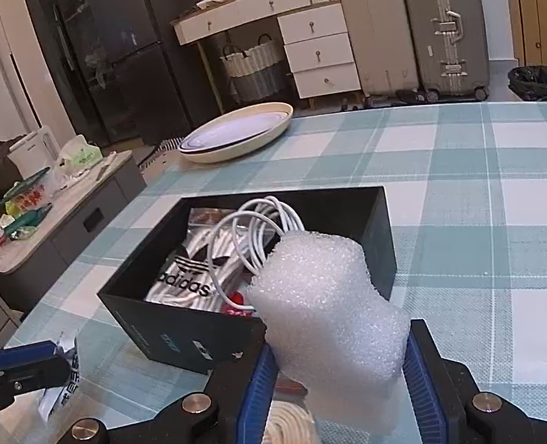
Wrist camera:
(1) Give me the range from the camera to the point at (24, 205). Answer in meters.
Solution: Around 1.111 m.
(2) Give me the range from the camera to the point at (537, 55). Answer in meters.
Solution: Around 1.692 m.
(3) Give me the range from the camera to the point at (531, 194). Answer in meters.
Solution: Around 0.295 m.
